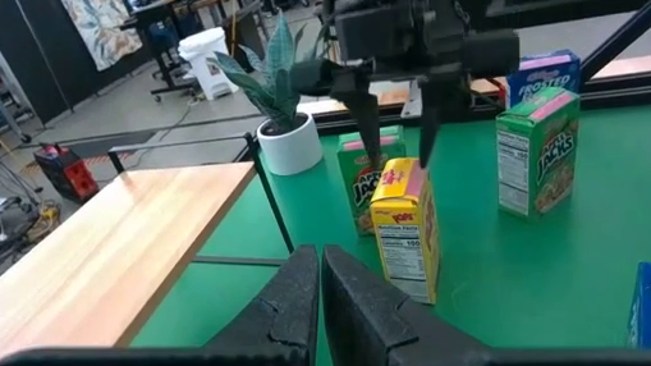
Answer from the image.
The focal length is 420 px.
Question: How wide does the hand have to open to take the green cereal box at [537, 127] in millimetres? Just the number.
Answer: 84

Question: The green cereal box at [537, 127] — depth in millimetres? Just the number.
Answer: 395

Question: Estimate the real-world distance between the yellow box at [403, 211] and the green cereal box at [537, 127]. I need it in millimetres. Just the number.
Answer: 171

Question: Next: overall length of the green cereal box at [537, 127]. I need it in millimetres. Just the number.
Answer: 131

